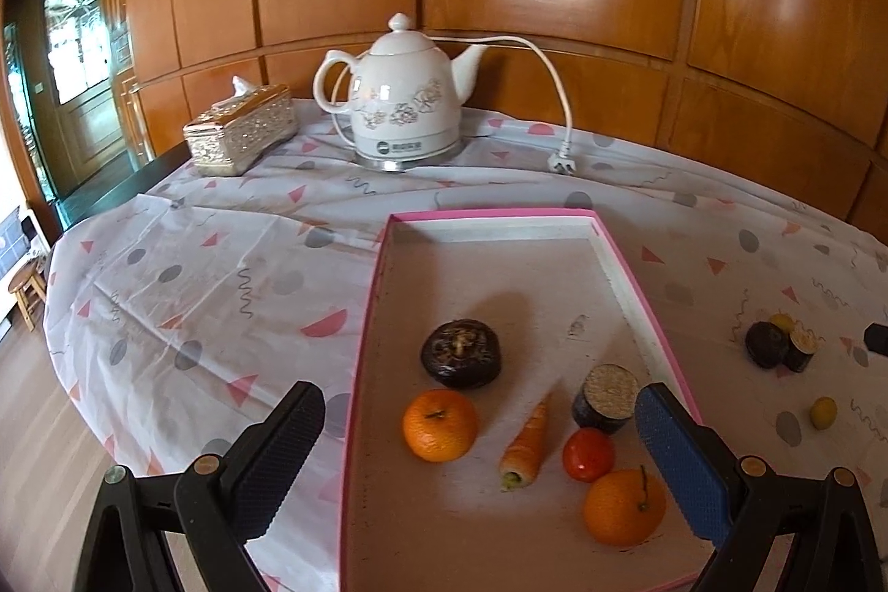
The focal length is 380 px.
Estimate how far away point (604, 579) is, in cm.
13.3
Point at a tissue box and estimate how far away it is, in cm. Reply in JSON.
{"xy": [238, 127], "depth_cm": 44.1}
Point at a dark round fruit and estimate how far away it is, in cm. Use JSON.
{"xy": [459, 354], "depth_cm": 21.3}
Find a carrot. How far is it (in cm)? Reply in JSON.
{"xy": [520, 462], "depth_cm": 16.7}
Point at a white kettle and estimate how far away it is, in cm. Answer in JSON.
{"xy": [408, 94], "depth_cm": 39.6}
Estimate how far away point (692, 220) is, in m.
0.374
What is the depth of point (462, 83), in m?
0.432
